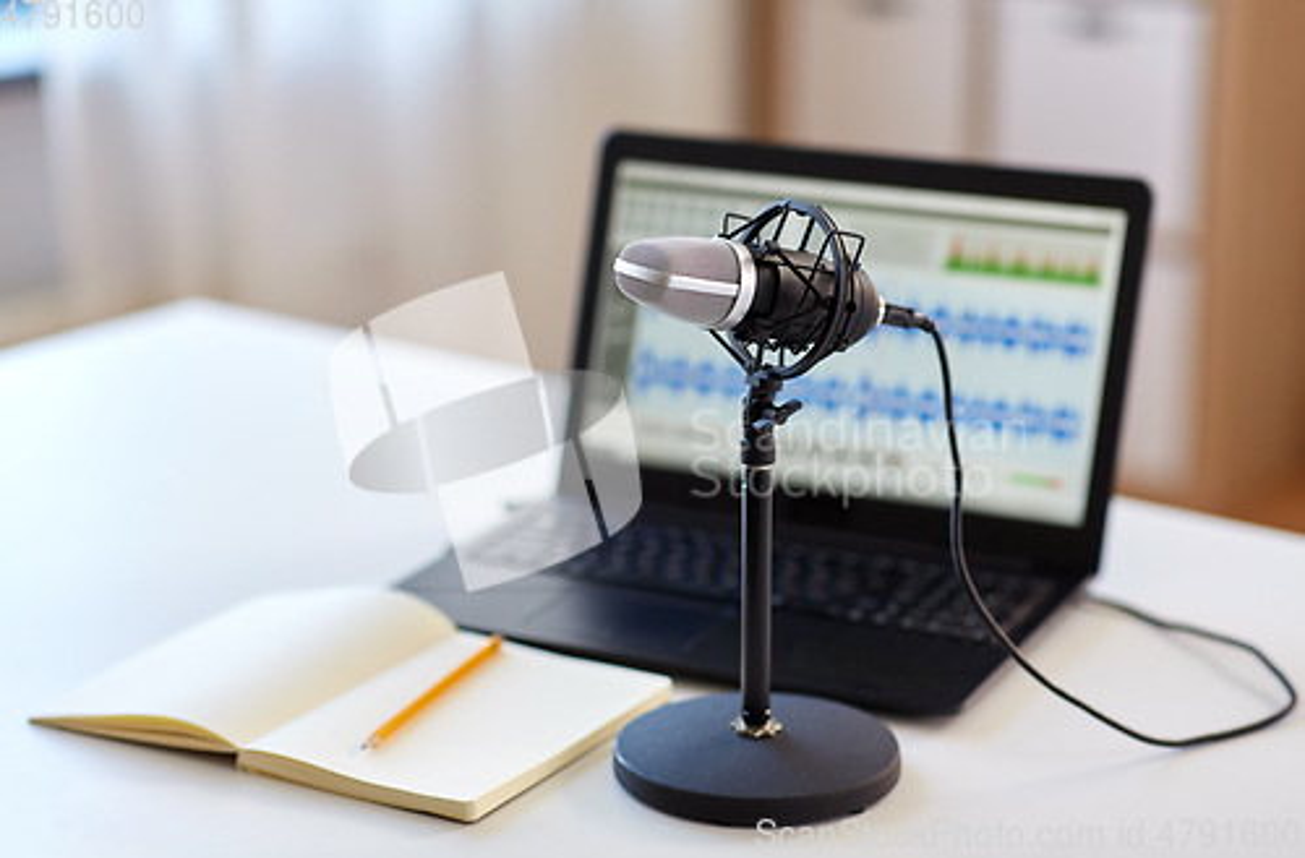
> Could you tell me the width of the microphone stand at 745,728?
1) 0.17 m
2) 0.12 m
2
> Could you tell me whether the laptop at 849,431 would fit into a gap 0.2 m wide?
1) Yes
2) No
2
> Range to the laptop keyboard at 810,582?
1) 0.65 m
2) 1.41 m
2
